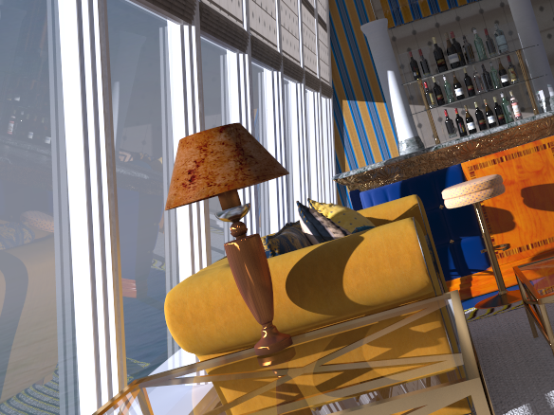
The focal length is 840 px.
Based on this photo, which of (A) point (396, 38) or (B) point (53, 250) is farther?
(B) point (53, 250)

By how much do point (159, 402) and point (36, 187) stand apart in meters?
18.9

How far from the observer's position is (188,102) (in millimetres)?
4990

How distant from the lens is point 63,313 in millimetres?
21270

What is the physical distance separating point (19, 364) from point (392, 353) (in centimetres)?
1975

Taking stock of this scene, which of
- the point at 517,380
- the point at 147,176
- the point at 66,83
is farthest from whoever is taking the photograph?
the point at 147,176

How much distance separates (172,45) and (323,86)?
6.88 meters

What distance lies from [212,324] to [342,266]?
0.52 m

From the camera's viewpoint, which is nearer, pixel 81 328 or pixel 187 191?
pixel 81 328

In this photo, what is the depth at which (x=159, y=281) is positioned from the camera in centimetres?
2286

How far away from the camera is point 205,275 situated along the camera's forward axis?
322 cm

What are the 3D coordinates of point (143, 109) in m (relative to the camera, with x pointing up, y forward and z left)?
(2.68, 23.15, 3.61)

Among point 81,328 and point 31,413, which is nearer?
point 81,328

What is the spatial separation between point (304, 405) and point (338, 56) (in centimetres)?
984

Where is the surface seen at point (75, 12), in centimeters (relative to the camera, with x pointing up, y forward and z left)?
(80, 349, 82)

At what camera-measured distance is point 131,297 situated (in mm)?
22312

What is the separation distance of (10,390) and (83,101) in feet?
61.3

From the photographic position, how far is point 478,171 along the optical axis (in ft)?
18.5

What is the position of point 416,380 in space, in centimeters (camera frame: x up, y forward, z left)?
(-65, 314, -52)

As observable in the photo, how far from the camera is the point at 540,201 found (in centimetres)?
562

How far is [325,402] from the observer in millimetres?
2934

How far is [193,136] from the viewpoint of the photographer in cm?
282

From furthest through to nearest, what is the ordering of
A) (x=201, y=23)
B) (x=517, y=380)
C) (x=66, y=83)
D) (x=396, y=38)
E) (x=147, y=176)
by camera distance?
(x=147, y=176) → (x=396, y=38) → (x=201, y=23) → (x=517, y=380) → (x=66, y=83)
